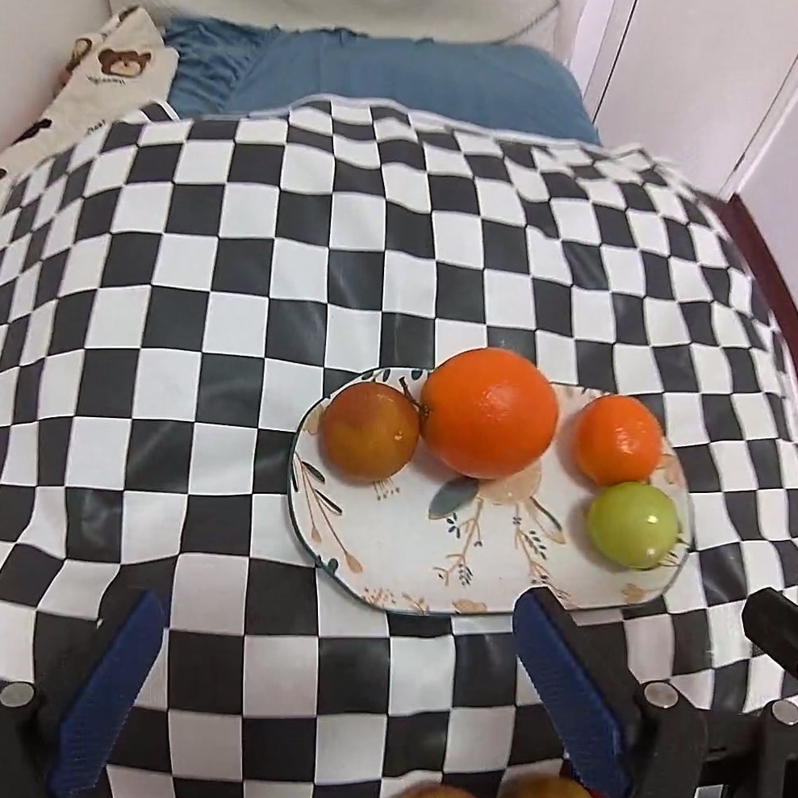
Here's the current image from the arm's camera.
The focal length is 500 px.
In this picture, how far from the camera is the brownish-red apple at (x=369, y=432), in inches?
10.3 inches

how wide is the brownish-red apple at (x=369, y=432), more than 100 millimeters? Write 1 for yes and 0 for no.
0

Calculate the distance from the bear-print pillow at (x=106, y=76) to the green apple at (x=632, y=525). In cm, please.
142.9 centimeters

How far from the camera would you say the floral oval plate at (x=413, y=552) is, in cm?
28.0 centimeters

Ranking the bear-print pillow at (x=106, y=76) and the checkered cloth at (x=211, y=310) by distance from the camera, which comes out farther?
the bear-print pillow

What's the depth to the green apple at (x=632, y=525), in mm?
250 millimeters

